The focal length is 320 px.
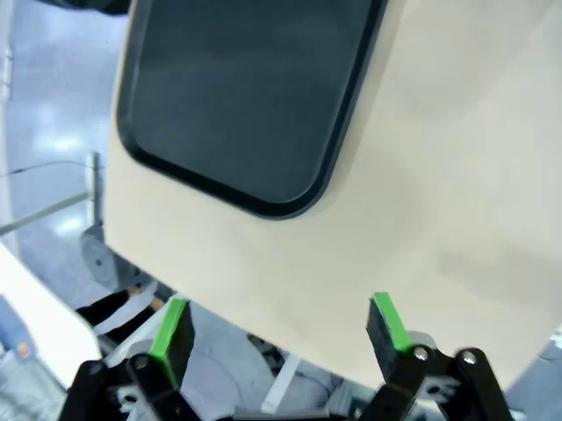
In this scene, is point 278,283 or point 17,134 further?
point 17,134

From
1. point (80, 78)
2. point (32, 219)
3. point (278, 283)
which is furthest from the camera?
point (80, 78)

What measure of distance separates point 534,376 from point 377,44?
152.4cm

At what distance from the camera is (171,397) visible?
7.6 cm

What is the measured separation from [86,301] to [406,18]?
278.7cm

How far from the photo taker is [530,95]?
19.1 centimetres

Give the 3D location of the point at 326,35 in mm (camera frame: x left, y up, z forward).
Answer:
(-39, 154, 239)

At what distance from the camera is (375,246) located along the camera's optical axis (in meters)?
0.289

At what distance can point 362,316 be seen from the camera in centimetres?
31.8

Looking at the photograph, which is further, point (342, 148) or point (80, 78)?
point (80, 78)

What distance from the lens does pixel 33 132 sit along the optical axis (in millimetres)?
1868

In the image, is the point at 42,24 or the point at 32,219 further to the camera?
the point at 42,24

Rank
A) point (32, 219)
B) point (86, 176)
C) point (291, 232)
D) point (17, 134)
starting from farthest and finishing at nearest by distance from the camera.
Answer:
point (17, 134)
point (86, 176)
point (32, 219)
point (291, 232)

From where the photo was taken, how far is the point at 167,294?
167.0cm

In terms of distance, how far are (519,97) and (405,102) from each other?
10.3 centimetres

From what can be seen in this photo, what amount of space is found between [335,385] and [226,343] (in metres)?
0.648

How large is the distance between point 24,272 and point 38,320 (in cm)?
19.1

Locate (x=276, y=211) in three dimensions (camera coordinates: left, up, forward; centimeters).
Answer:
(0.4, 0.4, 30.3)

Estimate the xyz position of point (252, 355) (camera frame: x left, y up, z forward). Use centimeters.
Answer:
(15.6, -78.2, 166.4)

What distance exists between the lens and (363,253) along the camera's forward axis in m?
0.295

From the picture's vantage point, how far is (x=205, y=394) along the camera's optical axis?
1.982m

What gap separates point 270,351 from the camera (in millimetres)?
1592

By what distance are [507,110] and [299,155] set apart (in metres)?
0.192
